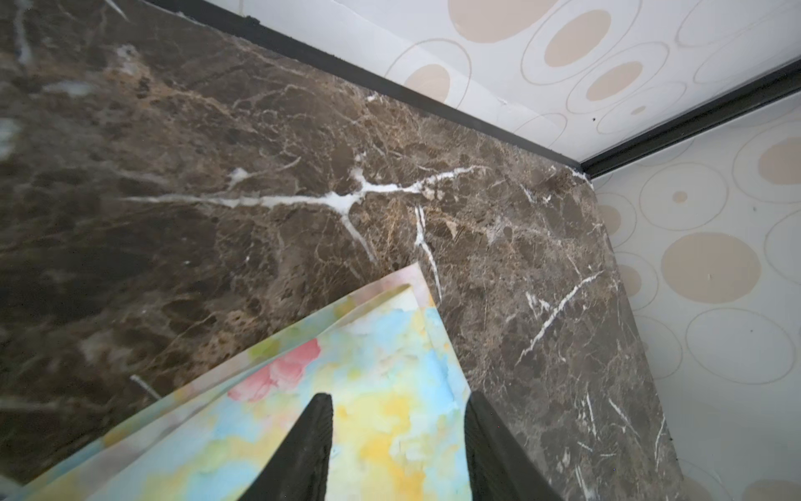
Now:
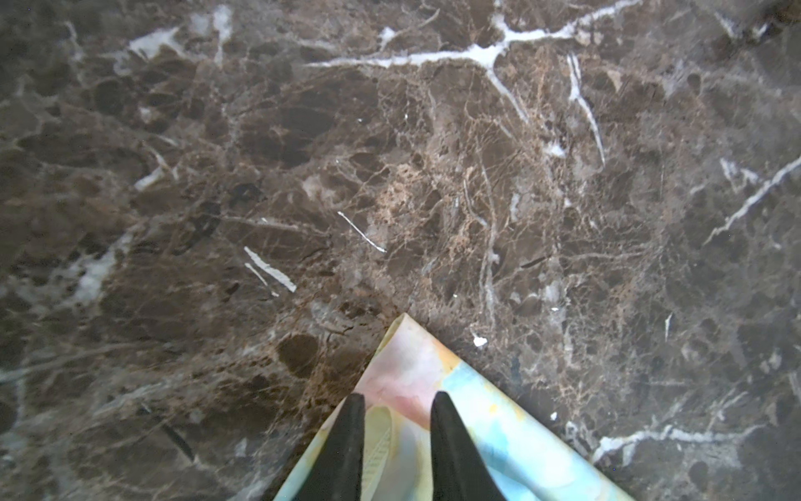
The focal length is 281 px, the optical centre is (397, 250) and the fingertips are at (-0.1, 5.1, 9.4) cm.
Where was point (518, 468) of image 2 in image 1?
out of view
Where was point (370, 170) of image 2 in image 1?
[190, 320]
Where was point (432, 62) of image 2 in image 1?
[286, 205]
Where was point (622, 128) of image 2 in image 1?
[456, 269]
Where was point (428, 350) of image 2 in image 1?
out of view
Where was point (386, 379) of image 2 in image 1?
out of view
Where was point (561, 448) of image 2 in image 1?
out of view
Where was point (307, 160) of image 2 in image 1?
[97, 312]
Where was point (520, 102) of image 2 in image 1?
[370, 246]
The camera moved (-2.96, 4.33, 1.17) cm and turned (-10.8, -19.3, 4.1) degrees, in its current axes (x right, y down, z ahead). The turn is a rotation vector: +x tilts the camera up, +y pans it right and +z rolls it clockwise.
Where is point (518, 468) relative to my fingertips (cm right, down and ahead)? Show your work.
In image 1: out of view, so can't triangulate
Depth by eye ≈ 12.6 cm
Right of the camera ≈ 5.5 cm
Down from the camera ≈ 9.1 cm
From the fingertips = (right, down, depth) - fingertips = (5.5, 9.1, 12.6) - (-0.1, 5.1, 9.4) = (5.6, 4.0, 3.2) cm
Between the fingers? no
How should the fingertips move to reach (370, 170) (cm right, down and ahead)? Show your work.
In image 1: (190, 320)
Lens distortion: small, but non-square pixels can throw off triangulation
Depth by eye ≈ 13.6 cm
Right of the camera ≈ -1.3 cm
Down from the camera ≈ -3.6 cm
From the fingertips = (right, down, depth) - fingertips = (-1.3, -3.6, 13.6) - (-0.1, 5.1, 9.4) = (-1.2, -8.7, 4.2) cm
Between the fingers? no
